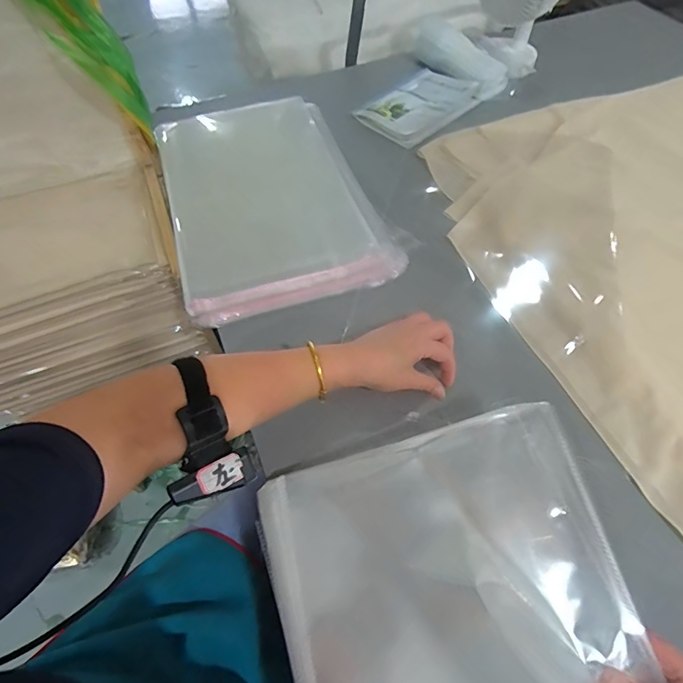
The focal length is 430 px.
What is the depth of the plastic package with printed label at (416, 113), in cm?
80.3
